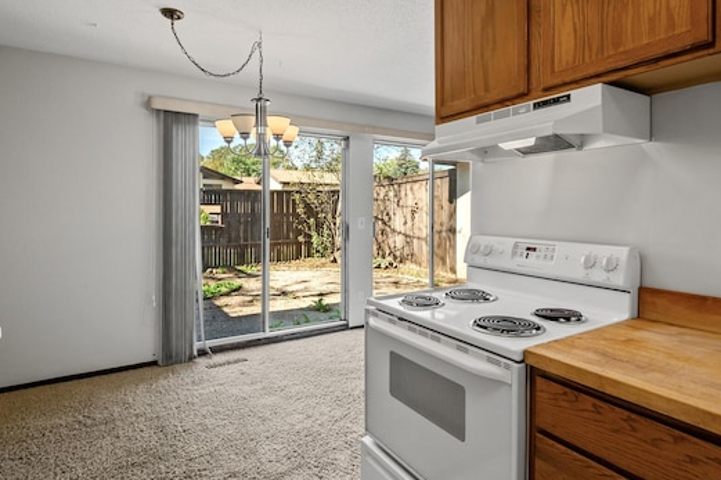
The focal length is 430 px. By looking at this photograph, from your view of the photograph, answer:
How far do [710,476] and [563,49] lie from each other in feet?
4.16

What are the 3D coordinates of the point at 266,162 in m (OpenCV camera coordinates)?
(-0.93, -0.78, 4.25)

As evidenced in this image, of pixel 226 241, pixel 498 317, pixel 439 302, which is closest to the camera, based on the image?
pixel 498 317

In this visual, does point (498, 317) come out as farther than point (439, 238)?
No

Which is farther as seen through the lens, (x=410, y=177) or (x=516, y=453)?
(x=410, y=177)

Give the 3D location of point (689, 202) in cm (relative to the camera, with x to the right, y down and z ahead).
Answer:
(113, -13, 141)

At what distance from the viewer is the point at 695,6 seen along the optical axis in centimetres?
109

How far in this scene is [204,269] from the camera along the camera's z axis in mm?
4053

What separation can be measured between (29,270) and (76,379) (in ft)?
2.94

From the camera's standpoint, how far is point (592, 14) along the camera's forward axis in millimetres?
1324

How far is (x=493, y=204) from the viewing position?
215 cm

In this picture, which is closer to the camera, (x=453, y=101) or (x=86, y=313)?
(x=453, y=101)

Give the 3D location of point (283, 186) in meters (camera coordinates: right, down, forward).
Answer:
(-0.81, -0.57, 4.48)

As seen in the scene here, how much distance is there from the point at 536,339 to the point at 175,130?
3337mm

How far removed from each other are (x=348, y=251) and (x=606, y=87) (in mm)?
3496

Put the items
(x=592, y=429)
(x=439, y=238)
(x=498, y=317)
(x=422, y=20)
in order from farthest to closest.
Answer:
1. (x=439, y=238)
2. (x=422, y=20)
3. (x=498, y=317)
4. (x=592, y=429)

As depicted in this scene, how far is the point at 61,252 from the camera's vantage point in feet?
10.8

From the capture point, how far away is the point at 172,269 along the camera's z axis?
3619mm

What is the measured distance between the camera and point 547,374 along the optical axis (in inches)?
44.3

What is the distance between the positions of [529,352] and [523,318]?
36cm

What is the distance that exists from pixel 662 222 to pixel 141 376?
356cm

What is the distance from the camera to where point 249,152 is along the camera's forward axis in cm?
269

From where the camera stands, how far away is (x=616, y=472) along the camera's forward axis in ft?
3.20
